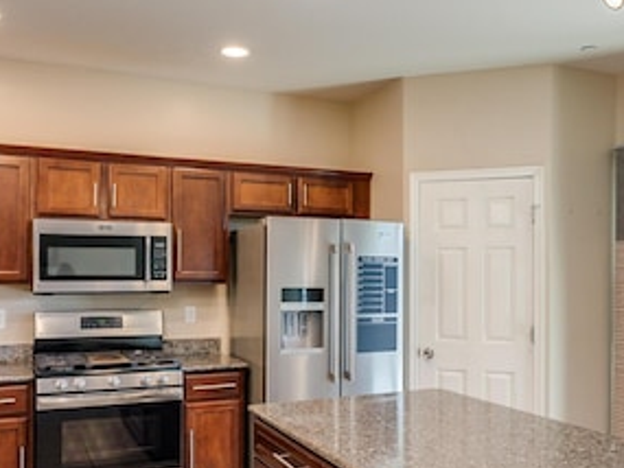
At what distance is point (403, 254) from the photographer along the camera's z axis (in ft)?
14.1

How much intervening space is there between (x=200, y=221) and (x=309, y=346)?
3.46 ft

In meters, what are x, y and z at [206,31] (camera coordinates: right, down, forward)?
(-0.55, -1.07, 3.65)

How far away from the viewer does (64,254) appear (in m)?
3.92

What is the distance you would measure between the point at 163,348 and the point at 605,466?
3.15m

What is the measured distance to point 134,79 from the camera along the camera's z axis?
179 inches

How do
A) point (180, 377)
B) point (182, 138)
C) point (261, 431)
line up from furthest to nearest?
point (182, 138) → point (180, 377) → point (261, 431)

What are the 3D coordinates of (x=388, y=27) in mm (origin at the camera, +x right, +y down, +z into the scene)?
(409, -1075, 3528)

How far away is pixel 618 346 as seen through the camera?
4214mm

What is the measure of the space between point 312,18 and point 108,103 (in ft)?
5.56

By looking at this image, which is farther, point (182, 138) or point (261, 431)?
point (182, 138)

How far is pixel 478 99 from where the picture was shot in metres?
4.29

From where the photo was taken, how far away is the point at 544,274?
405 cm

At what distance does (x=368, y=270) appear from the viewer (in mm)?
4167

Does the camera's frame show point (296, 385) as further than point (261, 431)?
Yes

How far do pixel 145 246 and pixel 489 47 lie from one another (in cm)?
233

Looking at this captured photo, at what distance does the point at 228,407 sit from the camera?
4.05 m

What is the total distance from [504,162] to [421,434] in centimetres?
248

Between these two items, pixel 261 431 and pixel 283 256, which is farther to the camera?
pixel 283 256

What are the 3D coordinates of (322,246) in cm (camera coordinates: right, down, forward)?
(8, 8, 410)

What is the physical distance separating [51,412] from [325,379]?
1.54 metres

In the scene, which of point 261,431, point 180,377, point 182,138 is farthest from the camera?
point 182,138

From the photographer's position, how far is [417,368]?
4.30 metres
